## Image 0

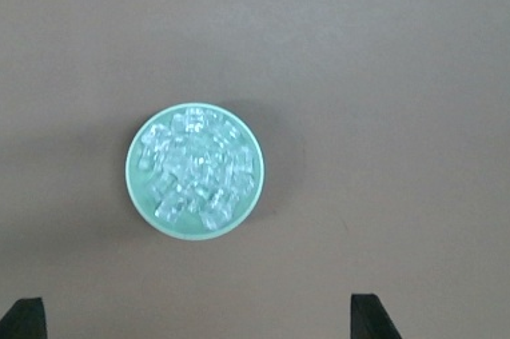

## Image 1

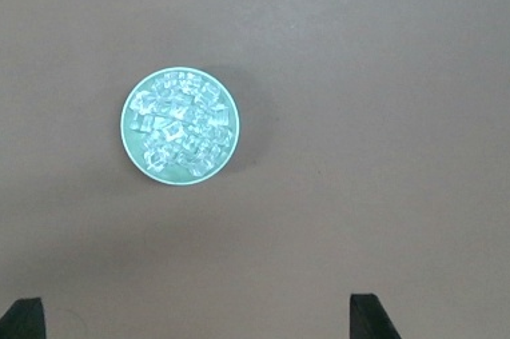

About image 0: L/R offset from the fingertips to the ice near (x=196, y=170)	Left: 0.022 m
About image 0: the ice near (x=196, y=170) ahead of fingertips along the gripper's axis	0.363 m
